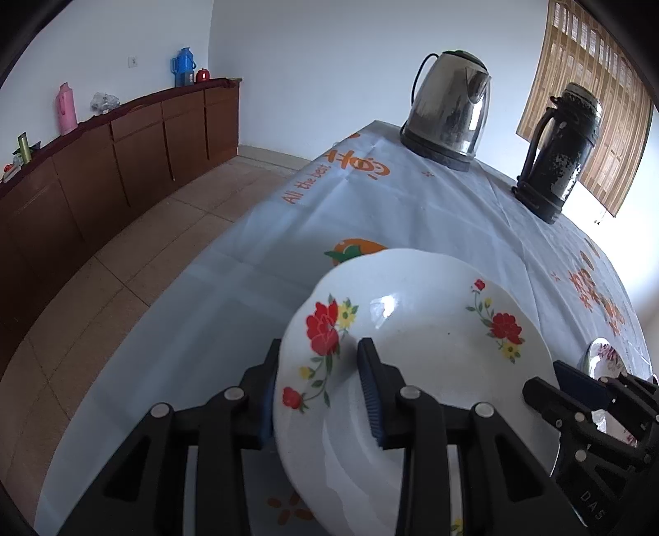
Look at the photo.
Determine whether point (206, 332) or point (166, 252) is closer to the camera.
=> point (206, 332)
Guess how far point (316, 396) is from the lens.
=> 0.106 m
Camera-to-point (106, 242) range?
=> 1.181 m
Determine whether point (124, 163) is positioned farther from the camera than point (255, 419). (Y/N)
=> Y
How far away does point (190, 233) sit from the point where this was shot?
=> 1.324 m
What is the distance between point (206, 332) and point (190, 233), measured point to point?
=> 1.427 m
